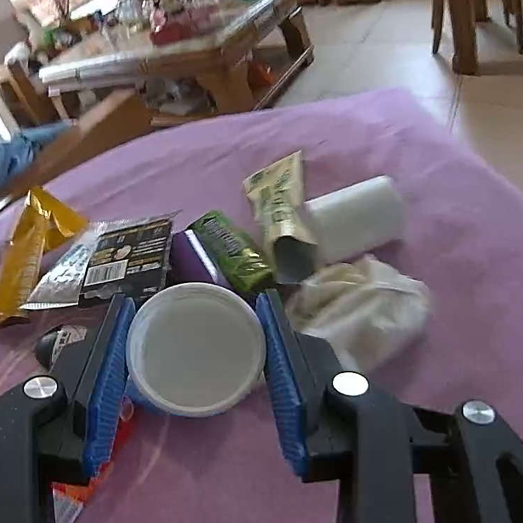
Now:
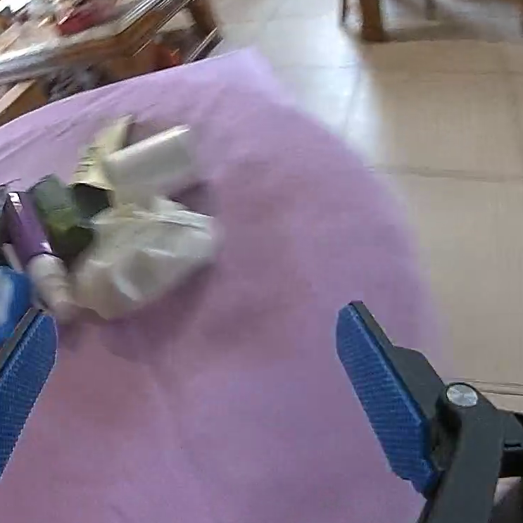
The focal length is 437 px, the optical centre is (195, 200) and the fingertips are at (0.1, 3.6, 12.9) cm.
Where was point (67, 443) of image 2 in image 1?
out of view
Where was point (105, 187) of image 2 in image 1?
[309, 241]
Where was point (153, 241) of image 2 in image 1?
[377, 310]
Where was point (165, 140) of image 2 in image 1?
[369, 193]
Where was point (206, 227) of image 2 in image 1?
[421, 294]
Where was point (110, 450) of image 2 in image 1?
out of view
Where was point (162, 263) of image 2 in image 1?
[387, 335]
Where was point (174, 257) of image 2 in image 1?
[398, 329]
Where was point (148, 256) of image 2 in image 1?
[377, 328]
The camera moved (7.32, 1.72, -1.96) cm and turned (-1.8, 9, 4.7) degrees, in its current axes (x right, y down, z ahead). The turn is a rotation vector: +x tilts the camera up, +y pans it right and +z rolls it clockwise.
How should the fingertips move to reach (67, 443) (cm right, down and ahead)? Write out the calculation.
In image 1: out of view, so can't triangulate
Estimated depth: about 16.4 cm
Right of the camera: about -5.6 cm
Down from the camera: about 10.7 cm
Offset = (right, down, depth) - fingertips = (-5.6, 10.7, 16.4) - (0.1, 3.6, 12.9) = (-5.7, 7.1, 3.5) cm
Is that point where the fingertips would close? no
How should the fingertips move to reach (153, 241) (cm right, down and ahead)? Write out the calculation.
In image 1: (377, 310)
Lens distortion: too large to triangulate
Estimated depth: about 19.8 cm
Right of the camera = (x - centre x) * depth / focal length = (153 - 195) * 19.8 / 437 = -1.9 cm
Down from the camera = (y - centre y) * depth / focal length = (241 - 200) * 19.8 / 437 = 1.9 cm
Offset = (right, down, depth) - fingertips = (-1.9, 1.9, 19.8) - (0.1, 3.6, 12.9) = (-2.0, -1.7, 6.9) cm
Is that point where the fingertips would close? no
